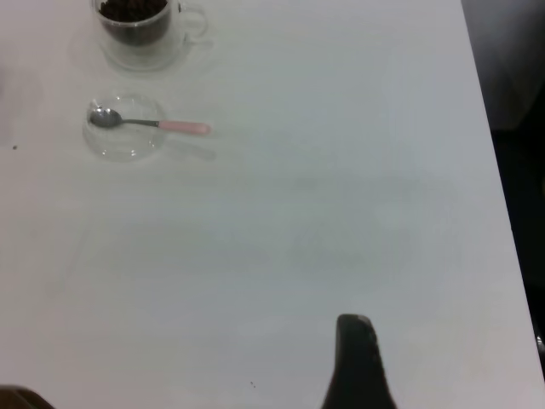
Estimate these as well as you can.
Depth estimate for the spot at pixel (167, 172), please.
53.8 centimeters.

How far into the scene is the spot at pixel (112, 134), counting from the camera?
55.9 centimeters.

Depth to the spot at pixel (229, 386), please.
43.9 centimeters.

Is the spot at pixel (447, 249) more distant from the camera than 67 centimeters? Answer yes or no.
No.

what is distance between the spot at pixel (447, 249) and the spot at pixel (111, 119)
37.5 centimeters.

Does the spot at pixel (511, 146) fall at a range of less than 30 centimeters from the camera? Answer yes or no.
No.

